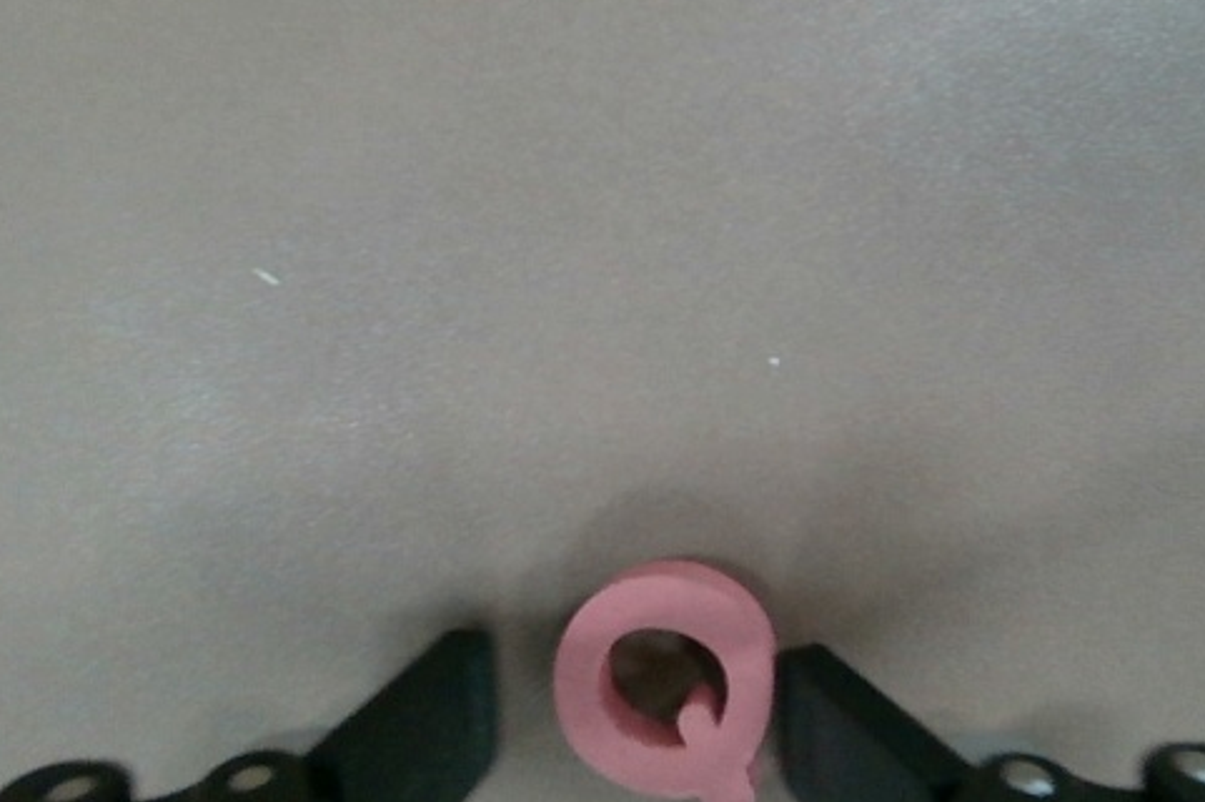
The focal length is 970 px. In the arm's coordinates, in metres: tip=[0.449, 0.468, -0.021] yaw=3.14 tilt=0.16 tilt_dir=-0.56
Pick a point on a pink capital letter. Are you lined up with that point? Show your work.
Pink capital letter: pixel (667, 687)
Spot straight below the gripper: (640, 660)
Error right in the picture ≈ 0.007 m
Error up in the picture ≈ 0.002 m
Picture right, in the arm's axes = (cos(yaw), sin(yaw)) = (cos(3.14), sin(3.14)) = (-1.000, 0.002)
Picture up, in the arm's axes = (-sin(yaw), cos(yaw)) = (-0.002, -1.000)
Move = error right × picture right + error up × picture up = 0.007 × (-1.000, 0.002) + 0.002 × (-0.002, -1.000) = (-0.007, -0.002) m
Goal = tip + move = (0.449, 0.468) + (-0.007, -0.002) = (0.442, 0.466) m
Length of the move = √((-0.007)² + (-0.002)²) = 0.007 m
Lined up (within 0.02 m)? 0.007 < 0.02, so yes
